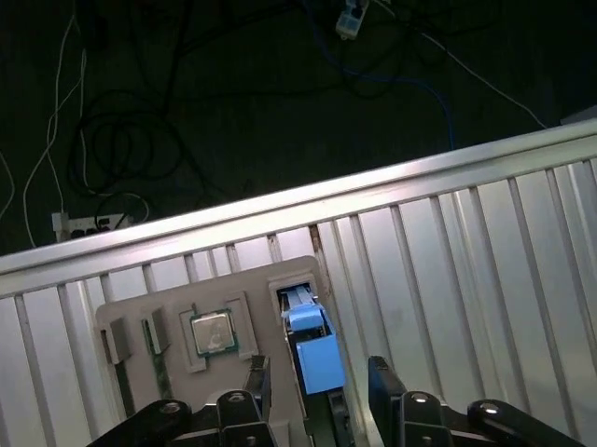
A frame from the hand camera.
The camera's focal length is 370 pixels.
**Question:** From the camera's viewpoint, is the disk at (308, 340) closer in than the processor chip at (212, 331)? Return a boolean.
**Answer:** True

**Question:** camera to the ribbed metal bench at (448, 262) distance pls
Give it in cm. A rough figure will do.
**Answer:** 35

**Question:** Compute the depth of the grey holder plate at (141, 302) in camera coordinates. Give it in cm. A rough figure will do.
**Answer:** 33

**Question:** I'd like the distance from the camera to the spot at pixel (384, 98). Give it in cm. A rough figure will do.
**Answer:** 120

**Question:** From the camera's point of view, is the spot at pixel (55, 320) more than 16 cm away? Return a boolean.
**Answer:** True

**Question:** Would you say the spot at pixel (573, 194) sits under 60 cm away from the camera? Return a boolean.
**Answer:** True

